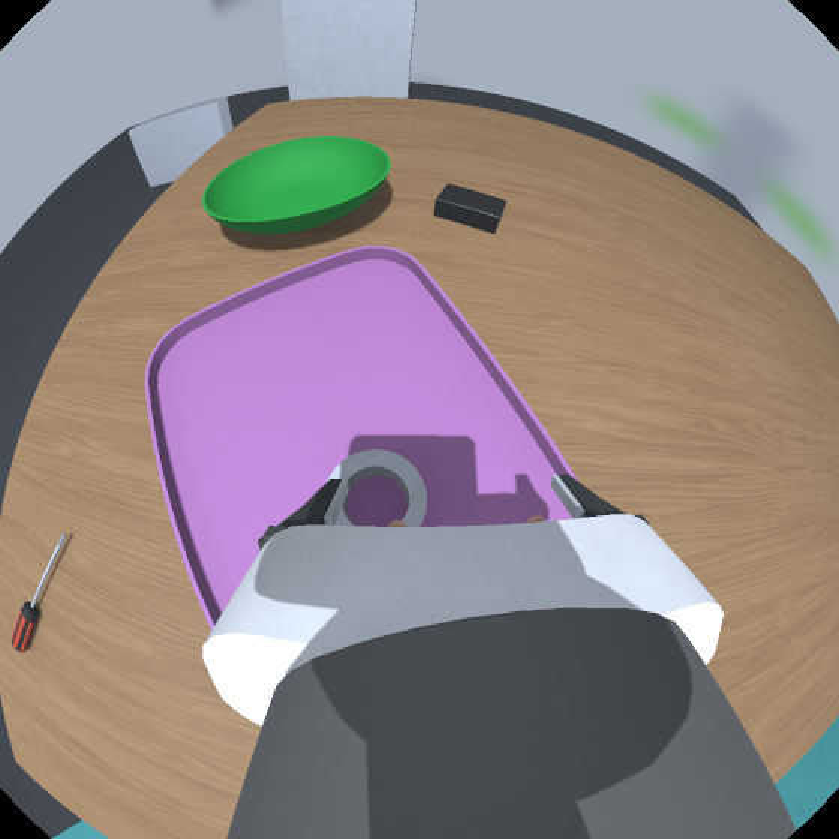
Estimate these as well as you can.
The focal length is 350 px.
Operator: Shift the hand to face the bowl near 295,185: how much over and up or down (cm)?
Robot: Slide 14.5 centimetres to the left and 21.5 centimetres up.
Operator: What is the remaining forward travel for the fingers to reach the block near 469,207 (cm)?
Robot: Around 18.5 centimetres to go.
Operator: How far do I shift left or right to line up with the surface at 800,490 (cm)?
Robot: Something like 40.0 centimetres to the right.
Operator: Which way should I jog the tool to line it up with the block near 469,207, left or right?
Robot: My answer: right.
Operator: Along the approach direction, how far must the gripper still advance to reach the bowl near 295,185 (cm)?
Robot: The bowl near 295,185: 22.7 centimetres.
